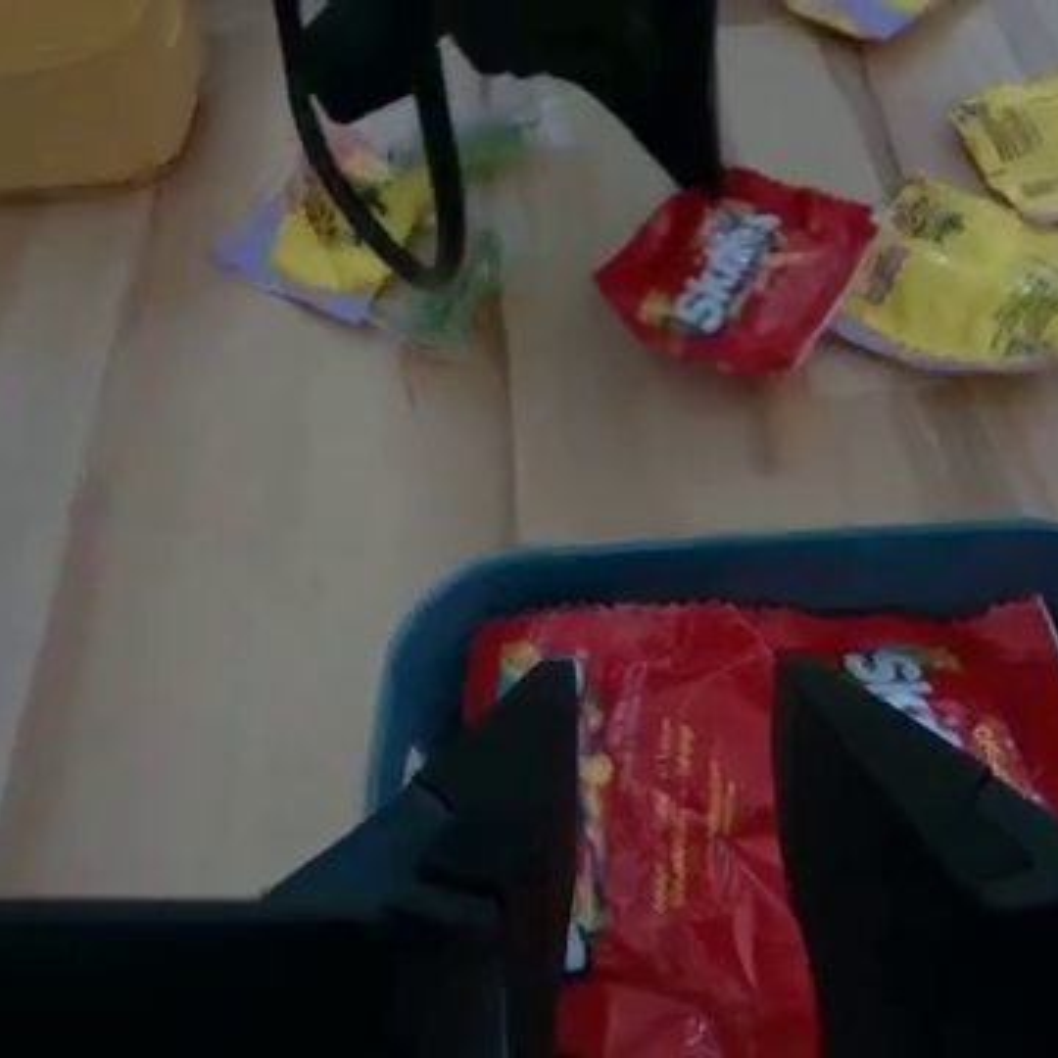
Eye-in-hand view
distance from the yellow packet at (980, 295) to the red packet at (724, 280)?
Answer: 80 mm
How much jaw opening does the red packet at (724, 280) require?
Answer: 65 mm
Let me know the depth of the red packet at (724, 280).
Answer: 285 mm
